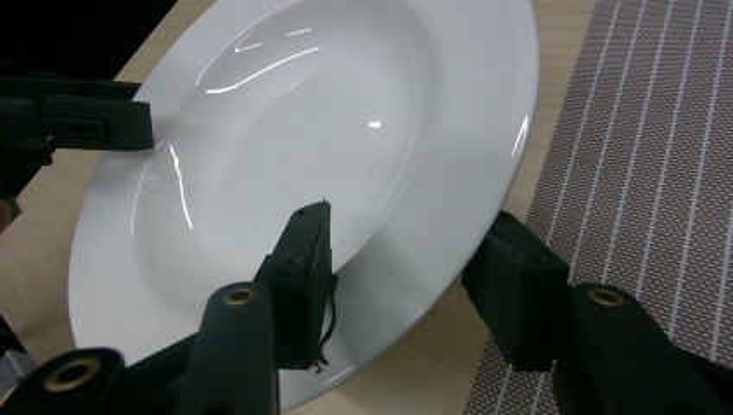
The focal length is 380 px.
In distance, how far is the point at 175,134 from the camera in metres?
0.196

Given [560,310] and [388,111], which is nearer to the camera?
[560,310]

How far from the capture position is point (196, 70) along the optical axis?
0.201m

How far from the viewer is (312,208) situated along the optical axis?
3.72 inches

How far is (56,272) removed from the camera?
0.329 metres

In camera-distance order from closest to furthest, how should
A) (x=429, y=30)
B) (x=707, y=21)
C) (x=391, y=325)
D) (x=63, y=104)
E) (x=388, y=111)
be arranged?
1. (x=391, y=325)
2. (x=429, y=30)
3. (x=388, y=111)
4. (x=63, y=104)
5. (x=707, y=21)

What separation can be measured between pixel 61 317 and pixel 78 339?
0.714 ft

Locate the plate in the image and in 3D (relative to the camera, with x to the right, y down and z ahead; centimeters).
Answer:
[329,113], at (-1.6, -4.2, 16.7)

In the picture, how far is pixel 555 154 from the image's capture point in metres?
0.200

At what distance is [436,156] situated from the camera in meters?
0.093

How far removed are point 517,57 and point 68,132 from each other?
0.619 feet

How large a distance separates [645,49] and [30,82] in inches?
13.10

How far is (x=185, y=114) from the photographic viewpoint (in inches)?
7.81

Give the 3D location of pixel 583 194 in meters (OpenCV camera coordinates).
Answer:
(0.108, -0.006, 0.185)

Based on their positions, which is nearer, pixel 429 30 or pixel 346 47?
pixel 429 30

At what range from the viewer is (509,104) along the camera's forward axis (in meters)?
0.085

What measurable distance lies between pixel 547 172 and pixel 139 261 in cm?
20.3

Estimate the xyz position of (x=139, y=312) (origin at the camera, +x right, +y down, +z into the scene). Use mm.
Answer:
(-85, 40, 141)
